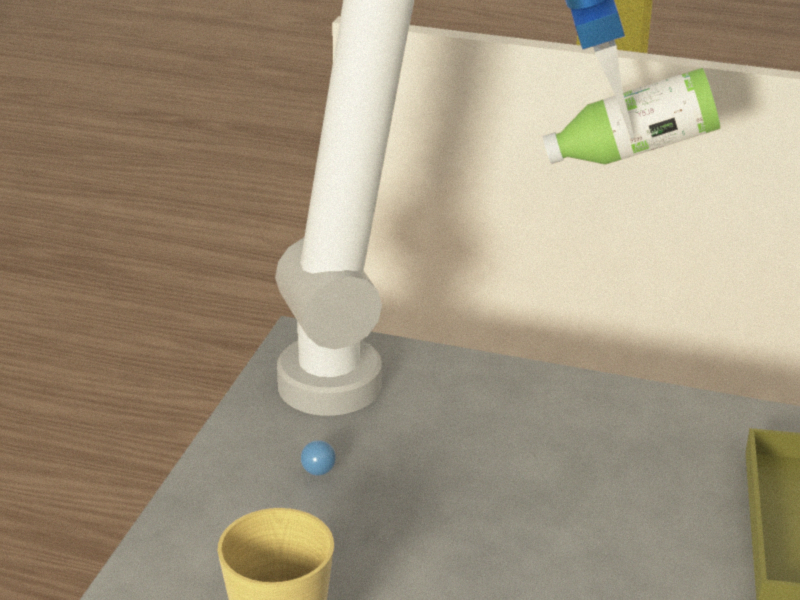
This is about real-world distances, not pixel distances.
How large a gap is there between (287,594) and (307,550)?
75 mm

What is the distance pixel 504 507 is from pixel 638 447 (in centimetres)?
16.2

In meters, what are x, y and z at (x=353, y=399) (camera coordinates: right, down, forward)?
(-0.046, 0.098, 1.463)

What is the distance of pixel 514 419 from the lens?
146.8 centimetres

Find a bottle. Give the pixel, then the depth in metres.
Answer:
(649, 120), 1.449 metres

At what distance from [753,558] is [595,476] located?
17.0 centimetres

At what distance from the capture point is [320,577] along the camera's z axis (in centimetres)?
112.1

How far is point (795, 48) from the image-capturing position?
163.65 inches

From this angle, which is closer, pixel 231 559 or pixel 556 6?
pixel 231 559

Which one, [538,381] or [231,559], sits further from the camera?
[538,381]

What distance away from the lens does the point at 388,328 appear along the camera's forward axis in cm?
186.1

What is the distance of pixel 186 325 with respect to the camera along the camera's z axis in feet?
9.553

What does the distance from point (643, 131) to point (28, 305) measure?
181.5 centimetres

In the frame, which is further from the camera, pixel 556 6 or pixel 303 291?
pixel 556 6

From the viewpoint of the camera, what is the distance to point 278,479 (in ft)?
4.545

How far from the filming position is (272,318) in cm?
293.6

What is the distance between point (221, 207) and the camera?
3330 millimetres

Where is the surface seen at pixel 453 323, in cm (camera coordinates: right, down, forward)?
(6.6, 2.9, 182.8)
